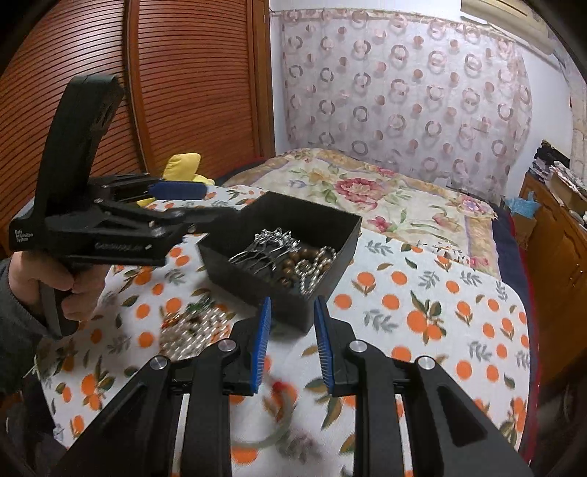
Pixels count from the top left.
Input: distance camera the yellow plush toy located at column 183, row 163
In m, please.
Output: 0.581 m
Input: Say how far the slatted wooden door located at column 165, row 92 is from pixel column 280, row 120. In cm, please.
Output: 162.8 cm
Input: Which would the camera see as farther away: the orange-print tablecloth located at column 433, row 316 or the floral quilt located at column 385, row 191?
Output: the floral quilt
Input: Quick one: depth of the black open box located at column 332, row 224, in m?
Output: 0.265 m
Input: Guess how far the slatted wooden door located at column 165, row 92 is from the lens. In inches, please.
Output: 25.6 in
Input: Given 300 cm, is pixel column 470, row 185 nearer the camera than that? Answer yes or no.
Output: yes
